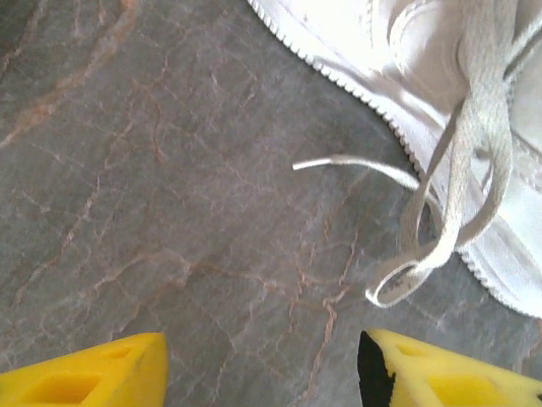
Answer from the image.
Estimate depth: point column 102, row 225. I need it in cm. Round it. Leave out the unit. 18
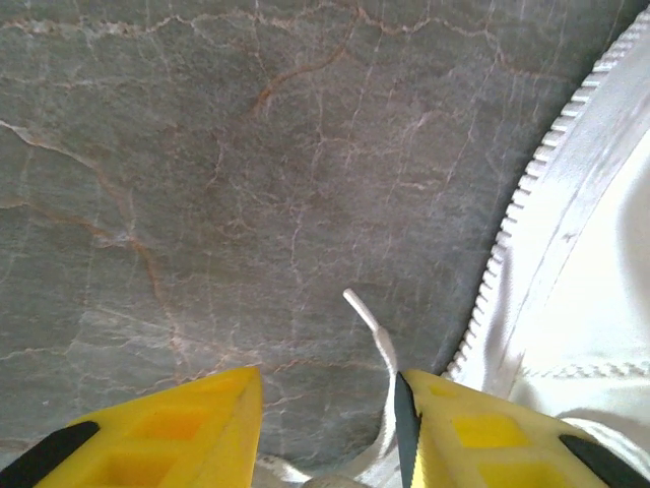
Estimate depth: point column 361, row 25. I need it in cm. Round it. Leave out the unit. 11
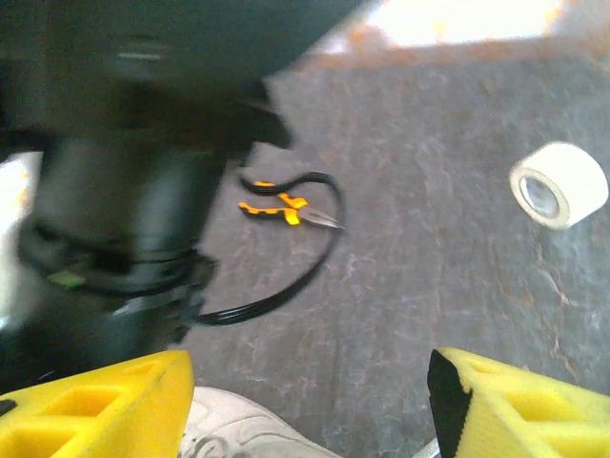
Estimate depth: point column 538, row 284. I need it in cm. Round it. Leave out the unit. 32
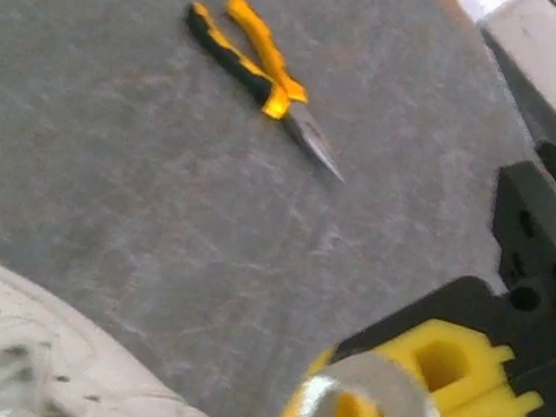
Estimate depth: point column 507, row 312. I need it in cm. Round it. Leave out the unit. 12
